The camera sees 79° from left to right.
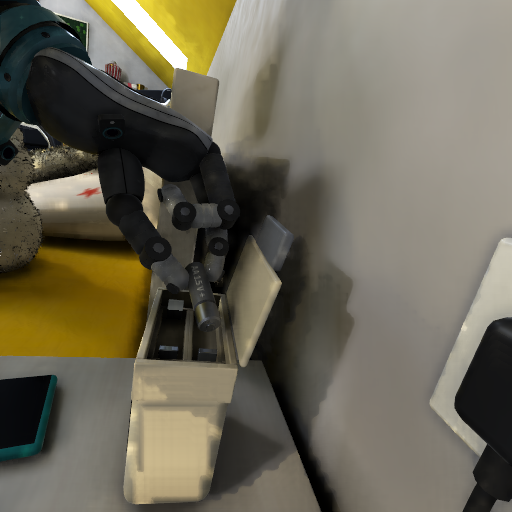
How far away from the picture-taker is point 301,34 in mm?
393

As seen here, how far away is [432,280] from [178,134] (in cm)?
17.1

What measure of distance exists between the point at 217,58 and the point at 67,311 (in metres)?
1.420

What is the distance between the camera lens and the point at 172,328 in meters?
0.207

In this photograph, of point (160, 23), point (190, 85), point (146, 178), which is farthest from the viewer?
point (160, 23)

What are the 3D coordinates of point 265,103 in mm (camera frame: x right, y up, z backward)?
(16, 260, -526)

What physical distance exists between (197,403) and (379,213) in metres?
0.161

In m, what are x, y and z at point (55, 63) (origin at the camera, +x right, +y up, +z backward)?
(-0.104, 0.100, -0.160)

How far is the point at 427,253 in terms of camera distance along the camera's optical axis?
16.5 centimetres

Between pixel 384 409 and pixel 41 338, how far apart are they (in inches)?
19.25

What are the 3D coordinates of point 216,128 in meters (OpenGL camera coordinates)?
(-0.152, 0.492, -1.188)

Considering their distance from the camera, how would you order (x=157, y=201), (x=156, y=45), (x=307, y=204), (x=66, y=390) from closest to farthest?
(x=66, y=390)
(x=307, y=204)
(x=157, y=201)
(x=156, y=45)

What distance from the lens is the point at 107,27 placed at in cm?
380.6

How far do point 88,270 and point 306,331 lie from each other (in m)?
0.615

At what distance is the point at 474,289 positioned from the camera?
0.454 ft

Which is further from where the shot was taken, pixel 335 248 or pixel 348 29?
pixel 348 29

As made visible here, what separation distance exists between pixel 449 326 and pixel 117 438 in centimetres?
22.3

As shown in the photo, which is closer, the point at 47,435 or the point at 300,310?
the point at 47,435

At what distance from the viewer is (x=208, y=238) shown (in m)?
0.216

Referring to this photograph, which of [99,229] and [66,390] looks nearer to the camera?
[66,390]

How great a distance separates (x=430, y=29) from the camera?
0.182 m

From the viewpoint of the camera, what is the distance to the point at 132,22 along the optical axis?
8.573 ft

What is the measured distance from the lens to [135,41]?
3.245 meters
